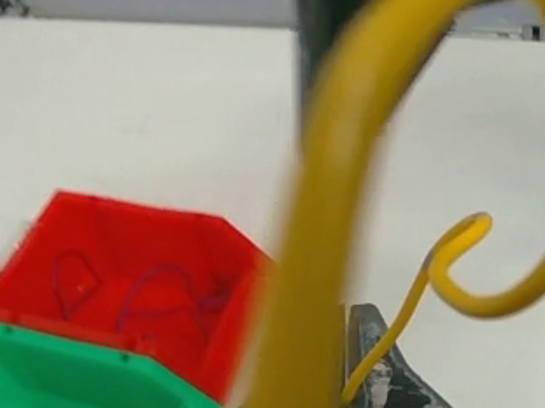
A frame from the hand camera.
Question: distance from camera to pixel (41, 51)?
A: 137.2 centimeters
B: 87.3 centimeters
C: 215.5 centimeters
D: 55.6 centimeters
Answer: B: 87.3 centimeters

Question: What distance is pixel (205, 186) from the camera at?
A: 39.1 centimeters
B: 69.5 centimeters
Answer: B: 69.5 centimeters

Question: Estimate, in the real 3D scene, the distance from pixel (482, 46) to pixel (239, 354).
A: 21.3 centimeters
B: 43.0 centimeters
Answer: B: 43.0 centimeters

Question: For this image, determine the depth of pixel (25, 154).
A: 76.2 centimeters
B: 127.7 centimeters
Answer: A: 76.2 centimeters

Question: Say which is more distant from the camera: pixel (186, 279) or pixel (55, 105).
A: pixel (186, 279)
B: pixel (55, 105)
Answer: B: pixel (55, 105)

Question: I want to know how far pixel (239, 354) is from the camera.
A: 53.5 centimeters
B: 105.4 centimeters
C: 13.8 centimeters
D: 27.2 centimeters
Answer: A: 53.5 centimeters

